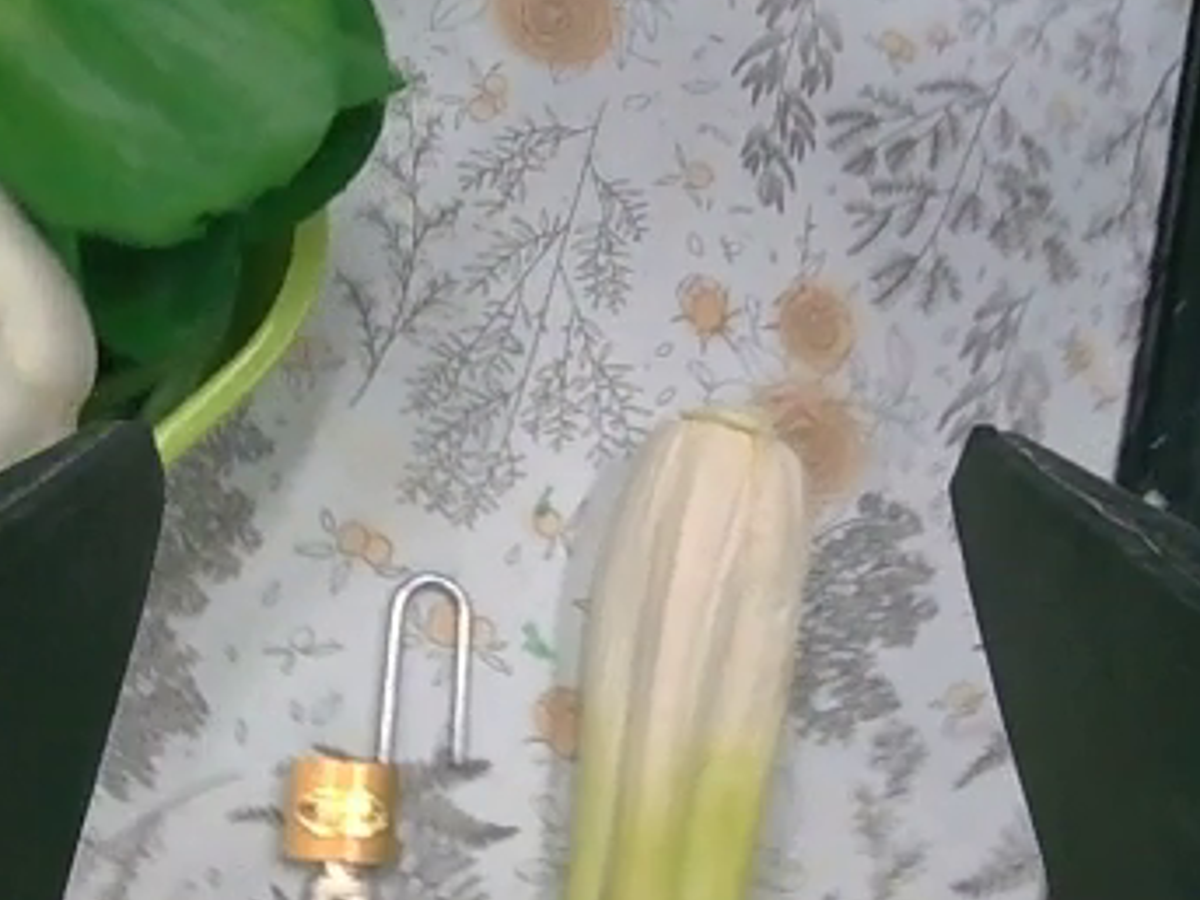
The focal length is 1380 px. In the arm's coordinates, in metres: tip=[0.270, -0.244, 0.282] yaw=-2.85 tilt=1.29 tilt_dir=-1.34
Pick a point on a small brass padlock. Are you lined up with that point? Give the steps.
Small brass padlock: at (337, 831)
Going straight down, the gripper lands at: (374, 721)
Gap right in the image ≈ -0.009 m
Gap up in the image ≈ -0.030 m
Image right, in the arm's axes = (cos(yaw), sin(yaw)) = (cos(-2.85), sin(-2.85)) = (-0.958, -0.287)
Image up, in the arm's axes = (-sin(yaw), cos(yaw)) = (0.287, -0.958)
Move = gap right × image right + gap up × image up = -0.009 × (-0.958, -0.287) + (-0.030) × (0.287, -0.958) = (0.000, 0.031) m
Goal = tip + move = (0.270, -0.244) + (0.000, 0.031) = (0.270, -0.213) m
Length of the move = √(0.000² + 0.031²) = 0.031 m
Lined up (within 0.02 m)? 0.031 ≥ 0.02, so no
